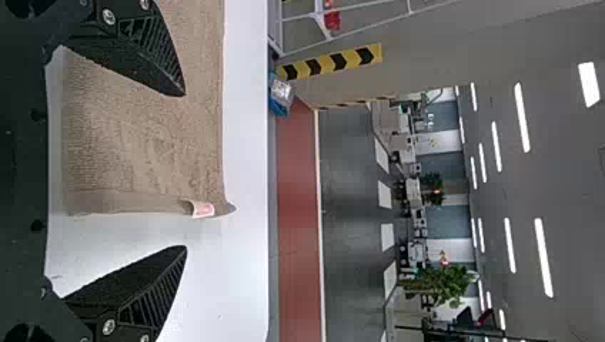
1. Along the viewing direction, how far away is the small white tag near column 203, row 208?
About 0.27 meters
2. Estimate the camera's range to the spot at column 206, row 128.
About 0.32 meters
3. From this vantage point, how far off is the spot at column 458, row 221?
About 12.17 meters
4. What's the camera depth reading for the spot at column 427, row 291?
About 7.80 meters
